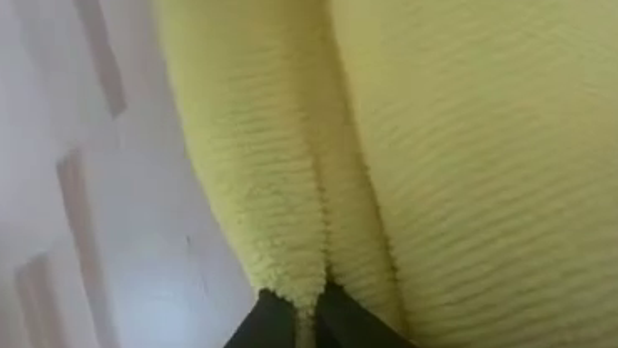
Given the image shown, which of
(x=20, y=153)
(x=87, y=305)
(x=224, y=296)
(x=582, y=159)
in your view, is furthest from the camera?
(x=20, y=153)

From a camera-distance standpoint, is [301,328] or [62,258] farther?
[62,258]

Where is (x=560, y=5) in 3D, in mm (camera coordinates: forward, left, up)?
(95, -40, 27)

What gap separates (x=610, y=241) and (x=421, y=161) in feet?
0.104

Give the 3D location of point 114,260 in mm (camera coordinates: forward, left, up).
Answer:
(159, 60, -26)

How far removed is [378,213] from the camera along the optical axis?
0.350 ft

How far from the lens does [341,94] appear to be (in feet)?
0.367

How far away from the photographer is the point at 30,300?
0.186 meters

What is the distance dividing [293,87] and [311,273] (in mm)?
37

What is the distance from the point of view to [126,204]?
0.512 ft

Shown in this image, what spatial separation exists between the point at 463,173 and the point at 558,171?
0.014 meters

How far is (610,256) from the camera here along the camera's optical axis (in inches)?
3.46

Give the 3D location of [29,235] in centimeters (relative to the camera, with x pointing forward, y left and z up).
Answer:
(18.6, 10.2, -2.2)

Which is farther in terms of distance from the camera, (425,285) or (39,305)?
(39,305)

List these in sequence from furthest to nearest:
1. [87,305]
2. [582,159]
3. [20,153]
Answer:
[20,153], [87,305], [582,159]

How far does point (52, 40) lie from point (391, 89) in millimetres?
126

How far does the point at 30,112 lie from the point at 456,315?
159mm

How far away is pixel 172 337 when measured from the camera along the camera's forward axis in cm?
14.5

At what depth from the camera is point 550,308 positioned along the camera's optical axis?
0.297ft

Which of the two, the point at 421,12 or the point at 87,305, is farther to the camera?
the point at 87,305

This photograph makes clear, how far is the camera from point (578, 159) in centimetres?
9.1

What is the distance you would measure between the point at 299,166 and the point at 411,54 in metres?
0.029

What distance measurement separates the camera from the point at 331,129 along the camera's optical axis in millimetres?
109
